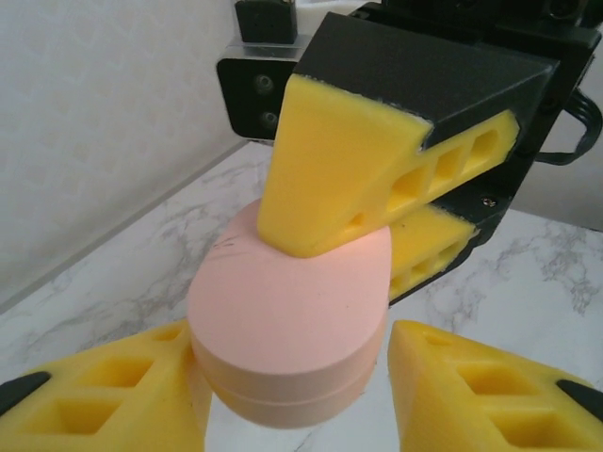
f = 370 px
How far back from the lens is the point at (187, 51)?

about 62.0 cm

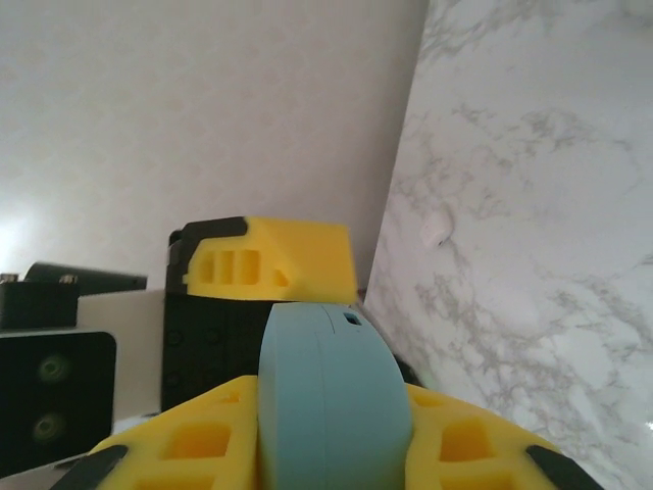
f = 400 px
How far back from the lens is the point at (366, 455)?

about 6.5 cm

